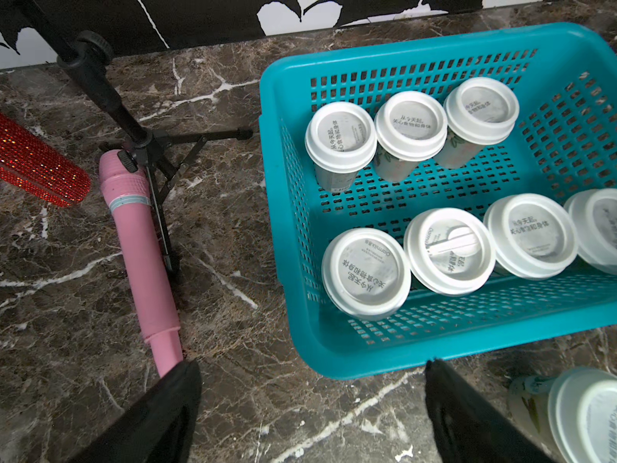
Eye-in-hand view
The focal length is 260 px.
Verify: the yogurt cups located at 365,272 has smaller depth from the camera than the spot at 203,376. Yes.
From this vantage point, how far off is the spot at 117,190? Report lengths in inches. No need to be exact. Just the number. 11
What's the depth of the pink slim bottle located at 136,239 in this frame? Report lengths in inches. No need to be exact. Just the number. 10
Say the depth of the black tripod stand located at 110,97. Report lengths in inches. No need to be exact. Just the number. 8
